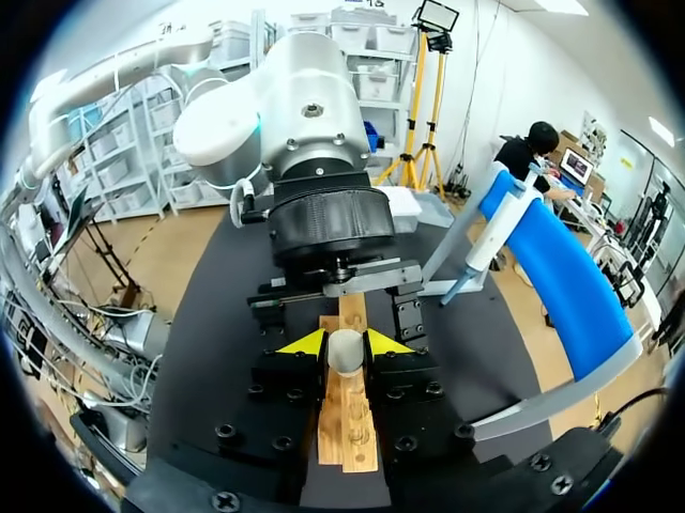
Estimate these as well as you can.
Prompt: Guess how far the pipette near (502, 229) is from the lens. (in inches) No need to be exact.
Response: 8in.

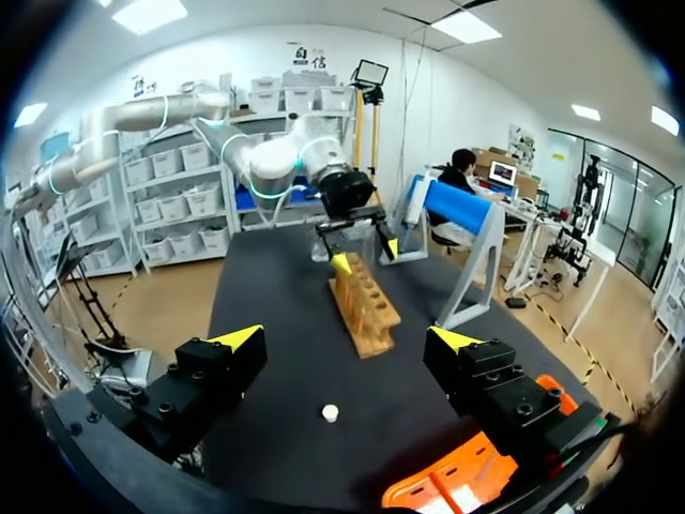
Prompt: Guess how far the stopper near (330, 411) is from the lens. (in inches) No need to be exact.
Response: 10in.

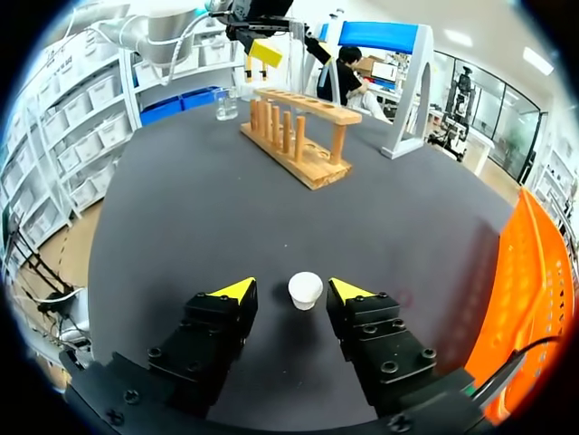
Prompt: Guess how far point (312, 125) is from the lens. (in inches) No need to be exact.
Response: 15in.

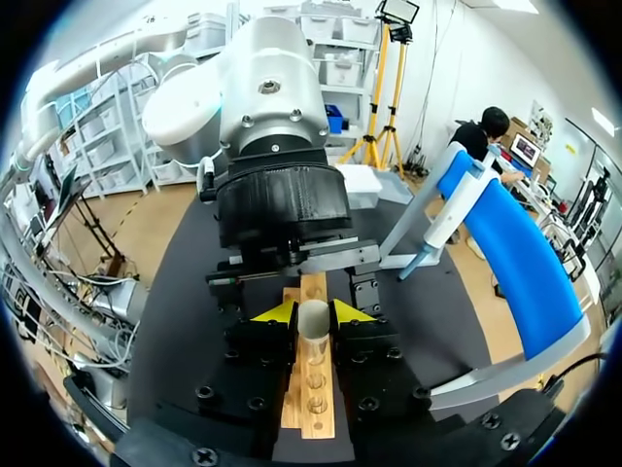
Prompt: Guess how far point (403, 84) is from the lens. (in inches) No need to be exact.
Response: 67in.

